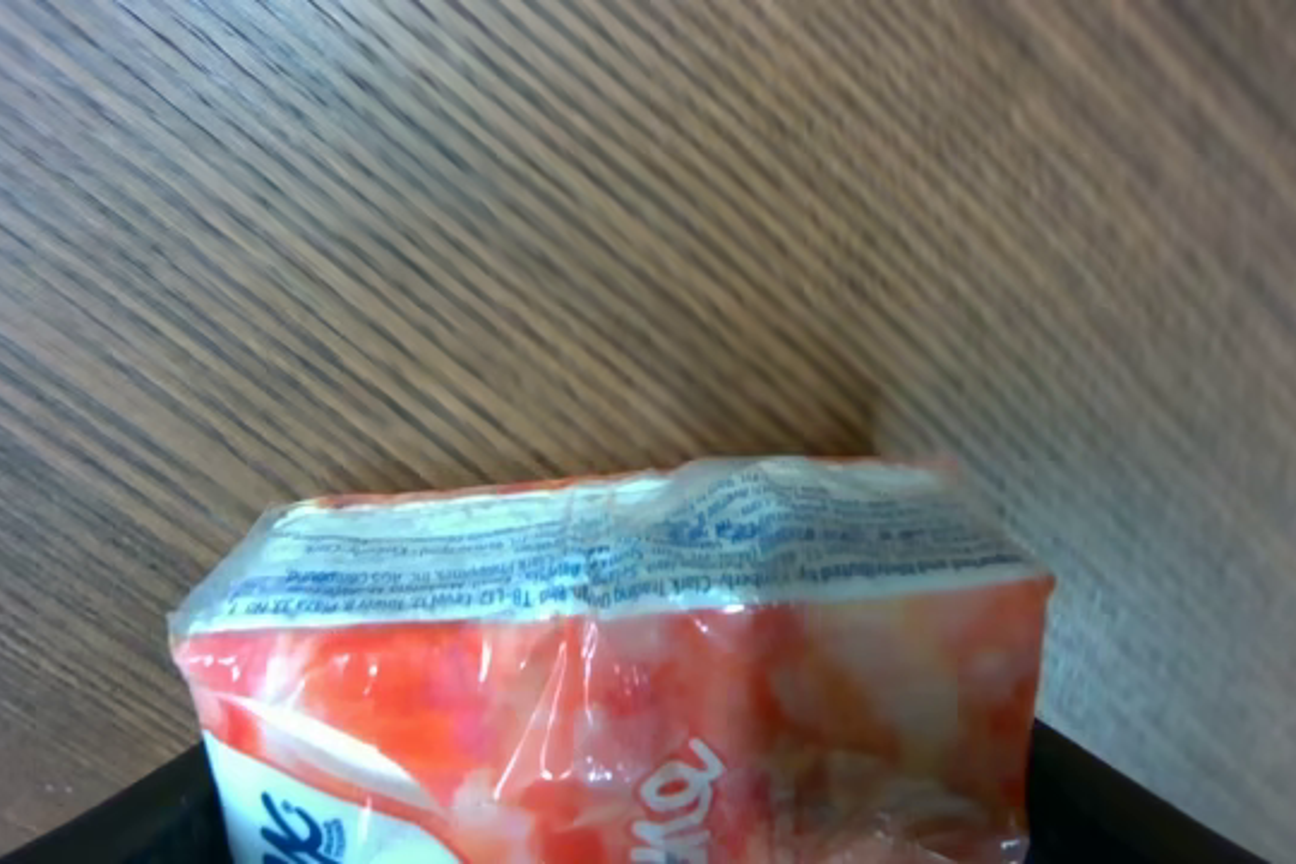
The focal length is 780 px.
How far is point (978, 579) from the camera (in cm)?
6.2
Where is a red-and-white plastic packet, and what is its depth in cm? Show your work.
Location: (690, 663)
Endpoints: (176, 661), (1038, 661)
Size in the image = 1038 − 176 = 862 px
Actual size ≈ 7.0 cm
Depth = focal length × actual size ÷ size in the image = 780 × 7.0 ÷ 862 = 6.3 cm
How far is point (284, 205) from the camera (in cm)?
8.2
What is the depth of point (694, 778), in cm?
6.0
